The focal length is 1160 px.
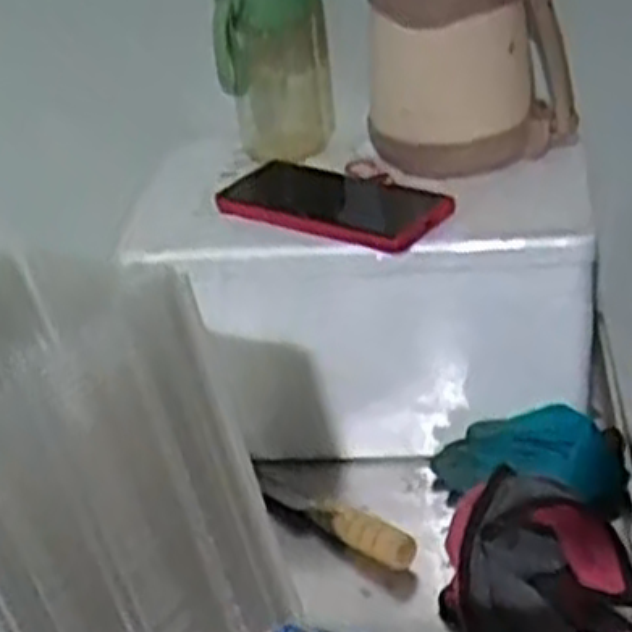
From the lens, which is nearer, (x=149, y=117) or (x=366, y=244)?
(x=366, y=244)

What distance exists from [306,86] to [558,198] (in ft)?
0.766

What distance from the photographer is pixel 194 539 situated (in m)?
0.583

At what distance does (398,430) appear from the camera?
885mm

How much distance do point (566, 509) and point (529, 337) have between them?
5.44 inches

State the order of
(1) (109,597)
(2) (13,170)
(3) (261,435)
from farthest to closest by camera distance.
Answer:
1. (2) (13,170)
2. (3) (261,435)
3. (1) (109,597)

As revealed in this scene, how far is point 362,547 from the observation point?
31.07 inches

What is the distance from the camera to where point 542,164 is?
866 mm

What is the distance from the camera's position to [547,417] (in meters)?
0.860

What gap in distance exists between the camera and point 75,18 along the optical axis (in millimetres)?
1029

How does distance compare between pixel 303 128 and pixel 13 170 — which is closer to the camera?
pixel 303 128

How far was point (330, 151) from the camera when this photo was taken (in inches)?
38.55

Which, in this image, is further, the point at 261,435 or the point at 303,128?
the point at 303,128

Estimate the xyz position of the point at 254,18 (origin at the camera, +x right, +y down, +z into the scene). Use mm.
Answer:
(-44, -221, 915)

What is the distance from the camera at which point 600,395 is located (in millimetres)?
940

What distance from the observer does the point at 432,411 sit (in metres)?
0.877

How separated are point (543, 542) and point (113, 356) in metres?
0.344

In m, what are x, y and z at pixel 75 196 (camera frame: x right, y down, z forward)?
(-0.222, -0.109, 1.137)

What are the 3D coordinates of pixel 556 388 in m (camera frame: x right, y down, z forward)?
(0.179, 0.053, 0.852)

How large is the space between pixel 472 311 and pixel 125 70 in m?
0.411

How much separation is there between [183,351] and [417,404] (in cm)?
34.1

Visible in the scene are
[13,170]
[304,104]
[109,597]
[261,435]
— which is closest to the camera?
[109,597]

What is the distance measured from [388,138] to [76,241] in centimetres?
38.0
